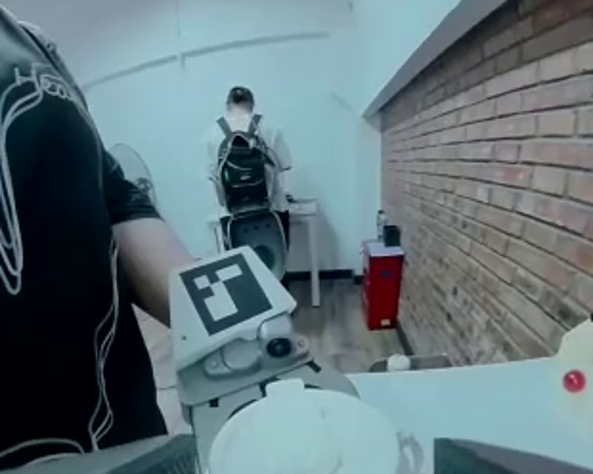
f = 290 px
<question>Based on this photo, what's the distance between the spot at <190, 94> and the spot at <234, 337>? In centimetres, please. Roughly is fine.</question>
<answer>255 centimetres</answer>
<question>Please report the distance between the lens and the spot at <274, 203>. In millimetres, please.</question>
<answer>1615 millimetres</answer>
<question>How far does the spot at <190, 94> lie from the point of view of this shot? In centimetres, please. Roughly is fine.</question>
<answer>225 centimetres</answer>
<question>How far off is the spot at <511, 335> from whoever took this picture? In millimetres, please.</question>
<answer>565 millimetres</answer>
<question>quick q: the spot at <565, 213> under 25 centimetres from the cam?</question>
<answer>No</answer>
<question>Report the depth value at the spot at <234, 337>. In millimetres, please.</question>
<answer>176 millimetres</answer>
